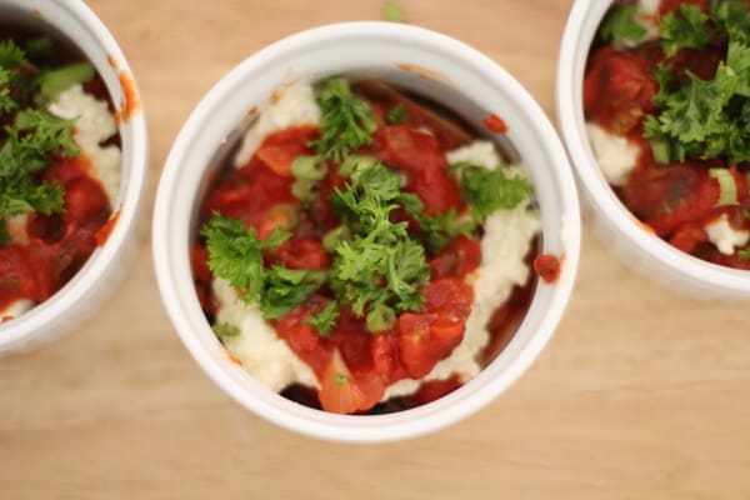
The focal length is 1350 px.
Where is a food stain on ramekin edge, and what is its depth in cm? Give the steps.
Pixel: (126, 93)
Opposite edges: (110, 54), (129, 119)
Span in pixels = √((129 − 110)² + (119 − 54)²) = 68 px
Real span ≈ 1.5 cm
Depth = focal length × real span ÷ span in pixels = 1350 × 1.5 ÷ 68 = 29.8 cm
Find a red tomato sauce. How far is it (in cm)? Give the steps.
Pixel: (349, 340)
Opposite edges: (269, 135), (431, 398)
Span in pixels = √((431 − 269)² + (398 − 135)²) = 309 px
Real span ≈ 7.0 cm
Depth = focal length × real span ÷ span in pixels = 1350 × 7.0 ÷ 309 = 30.6 cm
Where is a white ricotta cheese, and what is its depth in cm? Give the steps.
Pixel: (485, 279)
Opposite edges: (215, 289), (528, 249)
Span in pixels = √((528 − 215)² + (289 − 249)²) = 316 px
Real span ≈ 7.1 cm
Depth = focal length × real span ÷ span in pixels = 1350 × 7.1 ÷ 316 = 30.3 cm
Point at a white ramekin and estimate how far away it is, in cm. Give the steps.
Pixel: (408, 71)
Opposite edges: (175, 326), (528, 94)
Span in pixels = √((528 − 175)² + (326 − 94)²) = 422 px
Real span ≈ 9.0 cm
Depth = focal length × real span ÷ span in pixels = 1350 × 9.0 ÷ 422 = 28.8 cm
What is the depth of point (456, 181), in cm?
31.3
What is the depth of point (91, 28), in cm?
29.5
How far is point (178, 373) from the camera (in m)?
0.332
